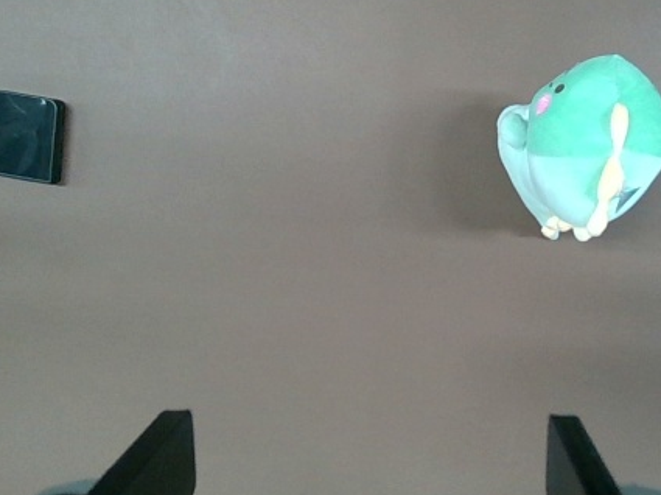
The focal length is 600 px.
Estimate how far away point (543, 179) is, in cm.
45.4
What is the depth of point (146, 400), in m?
0.640
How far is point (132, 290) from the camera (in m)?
0.625
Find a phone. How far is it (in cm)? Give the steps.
Location: (25, 136)
Edges: (20, 178), (26, 93)
Size in pixels = sqrt((26 - 20)**2 + (178 - 93)**2) = 85 px
Physical size ~ 8.6 cm
Depth = focal length * physical size / size in pixels = 600 * 8.6 / 85 = 60.7 cm
